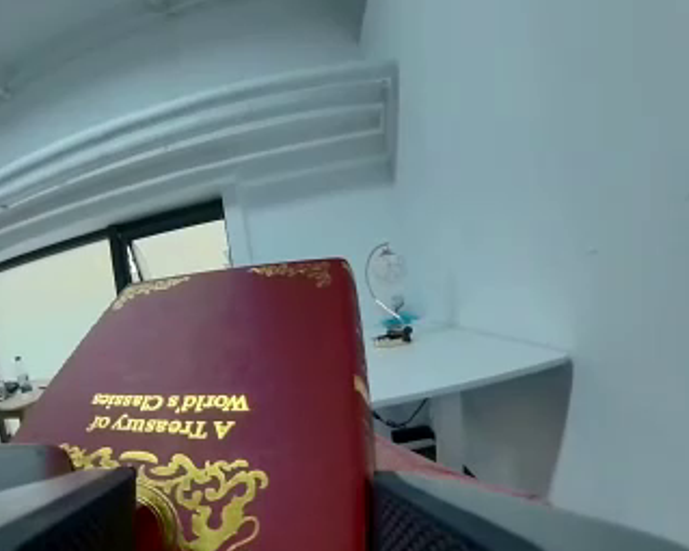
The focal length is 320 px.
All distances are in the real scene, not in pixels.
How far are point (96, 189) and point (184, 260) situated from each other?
0.78m

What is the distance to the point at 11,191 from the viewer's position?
4.351 feet

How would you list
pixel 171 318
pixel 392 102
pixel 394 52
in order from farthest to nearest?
pixel 392 102 > pixel 394 52 > pixel 171 318

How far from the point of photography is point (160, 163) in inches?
69.45

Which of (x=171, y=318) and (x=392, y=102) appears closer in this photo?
(x=171, y=318)

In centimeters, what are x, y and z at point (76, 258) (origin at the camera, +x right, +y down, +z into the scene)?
(-200.7, -19.1, 195.2)

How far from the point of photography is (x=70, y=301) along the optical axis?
1910mm

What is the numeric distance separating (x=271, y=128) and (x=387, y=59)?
723 mm

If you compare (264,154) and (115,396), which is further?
(264,154)

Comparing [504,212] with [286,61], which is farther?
[286,61]

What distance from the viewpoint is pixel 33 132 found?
5.046 feet

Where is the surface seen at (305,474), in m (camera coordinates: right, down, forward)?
(-0.009, 0.060, 0.088)

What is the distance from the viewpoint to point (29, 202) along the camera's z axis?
154.0 cm

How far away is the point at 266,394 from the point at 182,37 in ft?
8.22

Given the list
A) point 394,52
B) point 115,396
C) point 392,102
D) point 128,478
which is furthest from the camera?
point 392,102

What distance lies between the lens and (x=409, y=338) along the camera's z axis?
1284 millimetres

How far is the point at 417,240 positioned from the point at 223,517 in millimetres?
1749

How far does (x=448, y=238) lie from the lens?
1.42 metres

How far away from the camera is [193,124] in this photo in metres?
1.51

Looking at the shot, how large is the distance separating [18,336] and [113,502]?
10.398 ft

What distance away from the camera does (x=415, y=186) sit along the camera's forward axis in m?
1.66

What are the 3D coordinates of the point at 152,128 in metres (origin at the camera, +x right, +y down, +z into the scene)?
(-0.922, -0.779, 1.404)

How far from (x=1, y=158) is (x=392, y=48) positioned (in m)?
2.64
